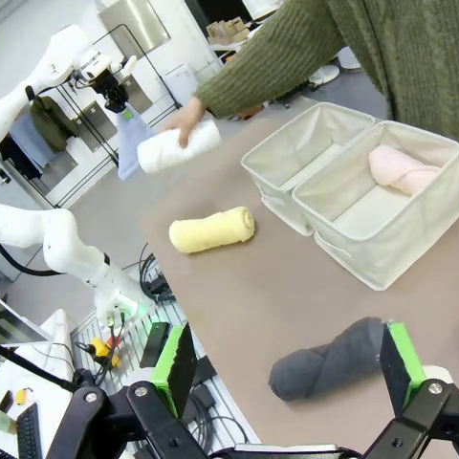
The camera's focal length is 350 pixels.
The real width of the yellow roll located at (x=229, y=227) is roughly 7.5 cm.
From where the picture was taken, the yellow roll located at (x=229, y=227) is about 80.6 cm away.
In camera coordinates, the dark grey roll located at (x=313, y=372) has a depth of 49.0 cm.
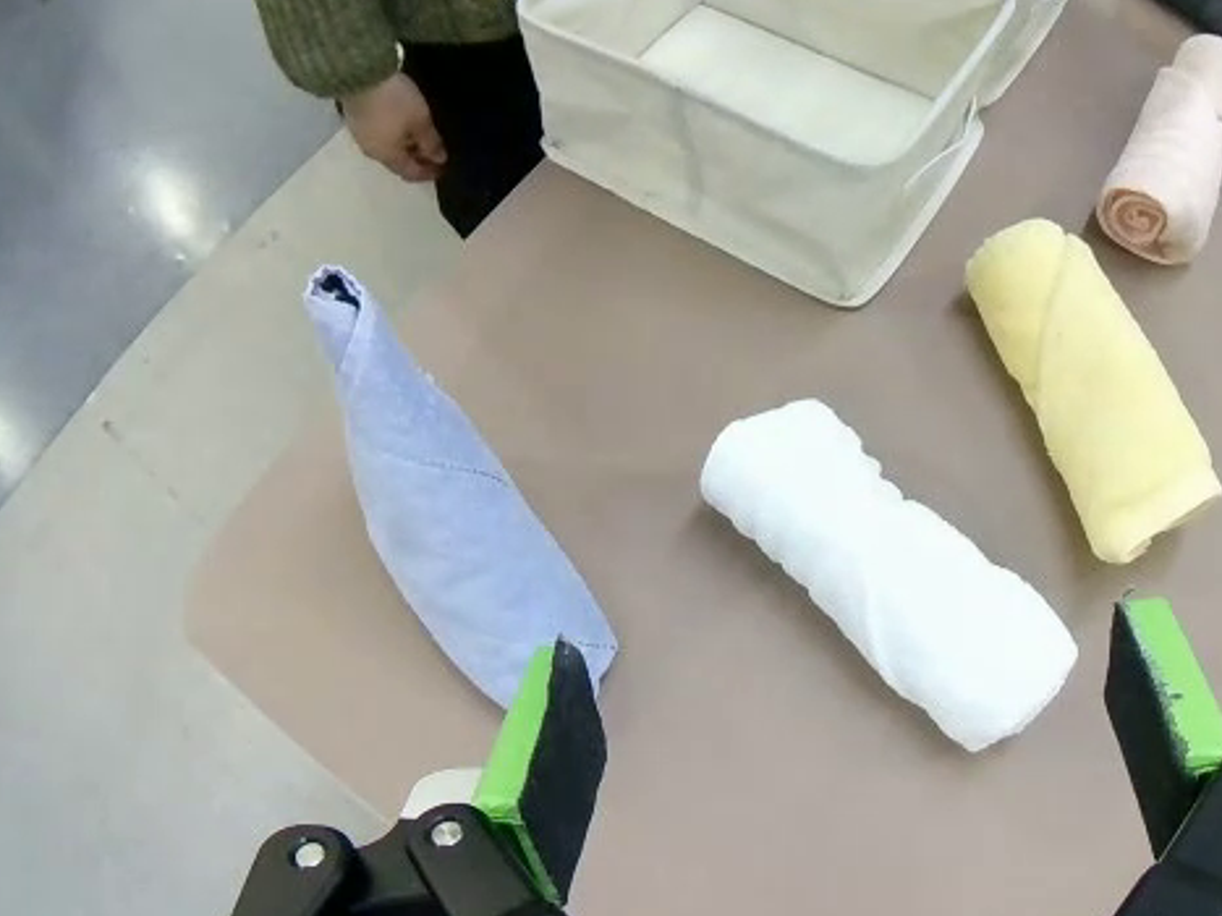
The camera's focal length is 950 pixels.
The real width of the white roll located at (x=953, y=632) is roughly 7.7 cm.
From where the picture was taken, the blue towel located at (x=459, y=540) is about 44.3 cm away.
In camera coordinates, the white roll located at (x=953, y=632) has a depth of 45.6 cm.
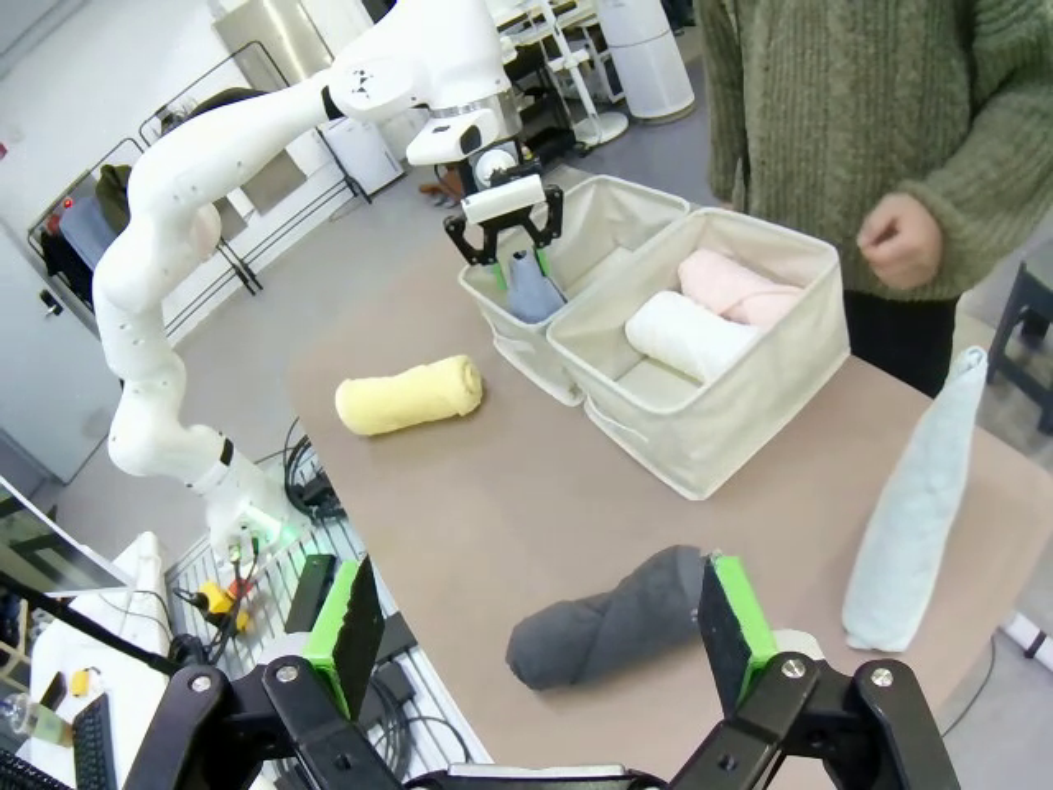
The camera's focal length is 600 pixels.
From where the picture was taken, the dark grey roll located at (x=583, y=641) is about 49.0 cm away.
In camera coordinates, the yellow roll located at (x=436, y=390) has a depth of 80.7 cm.
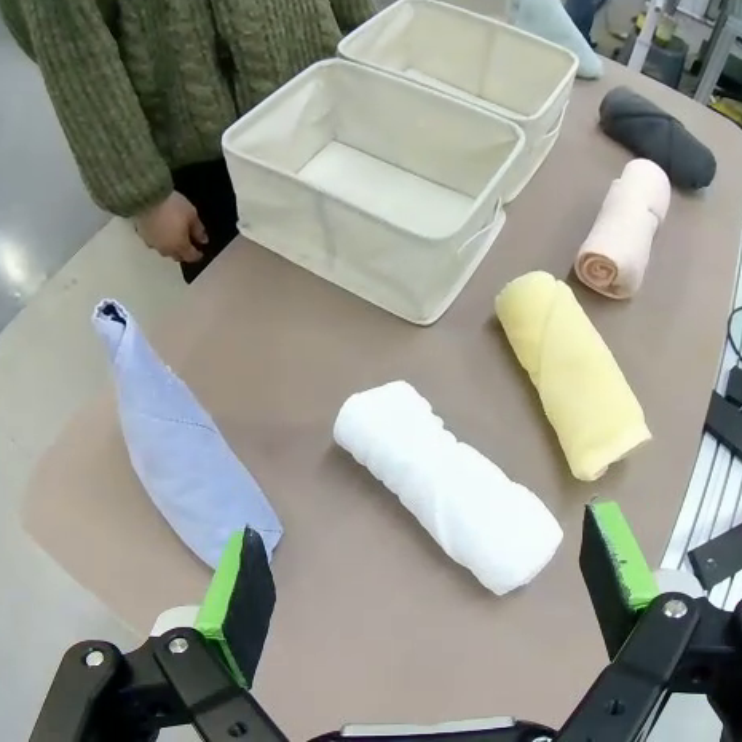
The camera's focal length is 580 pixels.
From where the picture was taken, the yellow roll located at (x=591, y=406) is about 51.2 cm away.
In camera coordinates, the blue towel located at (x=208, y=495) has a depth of 45.6 cm.
